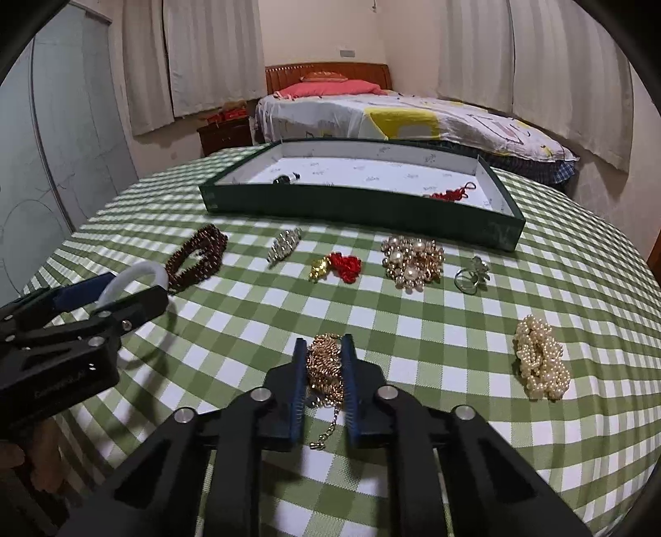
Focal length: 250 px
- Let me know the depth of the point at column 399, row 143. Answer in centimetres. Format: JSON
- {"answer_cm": 33.4}
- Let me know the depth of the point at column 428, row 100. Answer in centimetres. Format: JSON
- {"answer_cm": 126.6}
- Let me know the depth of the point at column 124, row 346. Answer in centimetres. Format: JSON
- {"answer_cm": 13.9}
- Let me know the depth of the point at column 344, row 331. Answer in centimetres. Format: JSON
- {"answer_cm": 14.2}
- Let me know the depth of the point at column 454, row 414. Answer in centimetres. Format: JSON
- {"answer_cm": 6.3}
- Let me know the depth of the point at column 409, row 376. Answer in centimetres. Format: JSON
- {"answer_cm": 11.8}
